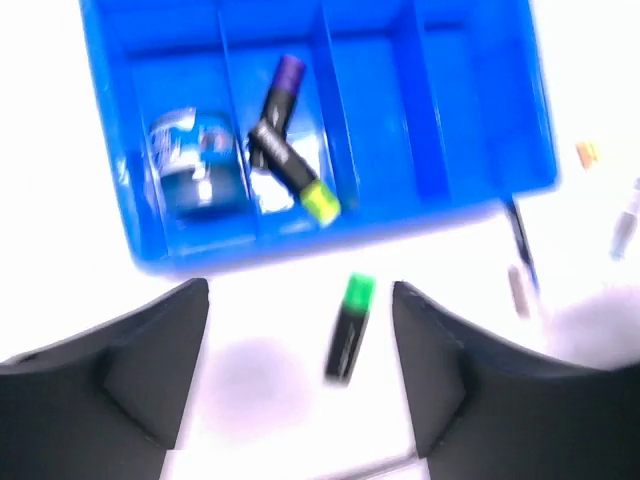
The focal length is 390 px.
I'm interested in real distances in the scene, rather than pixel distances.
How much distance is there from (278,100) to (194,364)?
266 millimetres

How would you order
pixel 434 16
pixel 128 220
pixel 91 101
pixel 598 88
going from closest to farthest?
pixel 128 220 → pixel 91 101 → pixel 434 16 → pixel 598 88

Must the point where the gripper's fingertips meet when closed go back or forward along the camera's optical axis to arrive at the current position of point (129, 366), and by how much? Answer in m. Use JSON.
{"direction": "back", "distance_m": 0.062}

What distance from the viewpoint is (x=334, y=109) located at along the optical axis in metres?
0.336

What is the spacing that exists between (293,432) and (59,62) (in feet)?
1.270

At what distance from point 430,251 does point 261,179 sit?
18.2 centimetres

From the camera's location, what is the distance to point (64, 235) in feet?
1.088

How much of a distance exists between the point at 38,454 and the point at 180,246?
292mm

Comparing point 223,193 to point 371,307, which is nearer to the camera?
point 223,193

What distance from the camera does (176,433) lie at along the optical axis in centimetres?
11.8

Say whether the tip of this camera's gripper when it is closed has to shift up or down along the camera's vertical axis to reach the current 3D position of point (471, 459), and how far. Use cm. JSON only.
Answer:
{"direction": "down", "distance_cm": 2.4}

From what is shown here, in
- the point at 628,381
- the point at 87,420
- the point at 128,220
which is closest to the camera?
the point at 628,381

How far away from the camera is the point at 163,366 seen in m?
0.107

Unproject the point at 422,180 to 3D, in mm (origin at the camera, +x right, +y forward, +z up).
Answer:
(105, 376, 61)

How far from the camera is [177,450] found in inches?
13.75

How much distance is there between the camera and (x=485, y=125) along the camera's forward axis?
0.394m

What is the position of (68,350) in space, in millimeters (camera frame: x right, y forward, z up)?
(-50, 80, -22)

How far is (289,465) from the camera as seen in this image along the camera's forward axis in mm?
368

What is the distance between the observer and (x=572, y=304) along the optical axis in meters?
0.427

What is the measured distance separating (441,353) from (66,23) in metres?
0.398

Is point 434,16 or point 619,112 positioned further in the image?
point 619,112

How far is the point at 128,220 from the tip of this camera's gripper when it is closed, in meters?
0.168

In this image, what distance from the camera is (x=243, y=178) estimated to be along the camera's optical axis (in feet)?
1.041

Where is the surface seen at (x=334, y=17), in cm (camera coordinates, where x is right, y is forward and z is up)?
(1.9, 33.8, 19.6)

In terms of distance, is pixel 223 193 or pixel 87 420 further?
pixel 223 193

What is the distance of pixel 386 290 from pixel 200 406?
204 millimetres

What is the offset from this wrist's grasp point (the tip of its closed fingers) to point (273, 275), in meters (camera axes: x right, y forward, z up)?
(-0.031, 0.216, -0.013)
